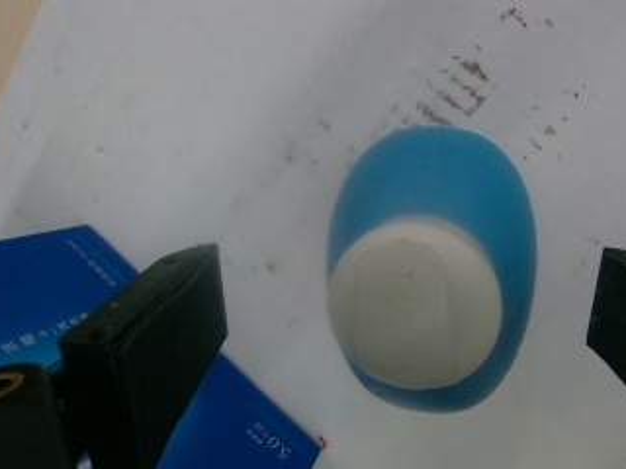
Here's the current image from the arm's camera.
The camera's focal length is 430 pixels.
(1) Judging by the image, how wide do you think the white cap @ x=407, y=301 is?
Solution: 3.1cm
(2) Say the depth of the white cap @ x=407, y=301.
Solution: 6.9cm
